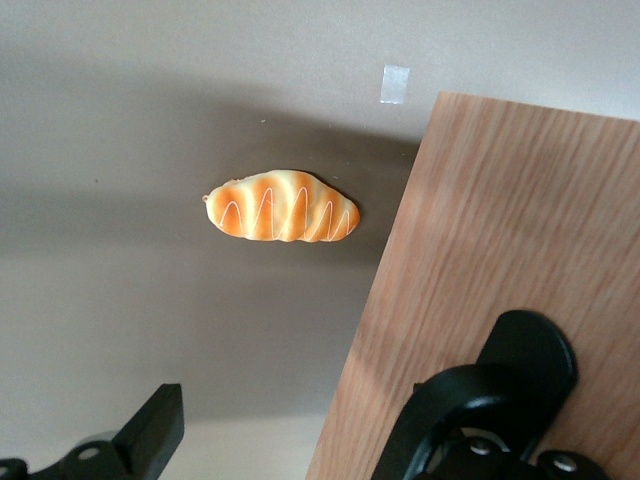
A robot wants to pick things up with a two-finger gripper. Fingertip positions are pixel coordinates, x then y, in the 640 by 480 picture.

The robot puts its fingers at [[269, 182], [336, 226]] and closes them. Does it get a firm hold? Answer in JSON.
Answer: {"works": false, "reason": "too_narrow"}

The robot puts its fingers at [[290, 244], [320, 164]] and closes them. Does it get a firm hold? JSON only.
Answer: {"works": true}

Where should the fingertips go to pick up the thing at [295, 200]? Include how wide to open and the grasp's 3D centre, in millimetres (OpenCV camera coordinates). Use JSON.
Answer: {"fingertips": [[280, 243], [294, 156]], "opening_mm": 80, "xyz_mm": [-31, -39, 341]}

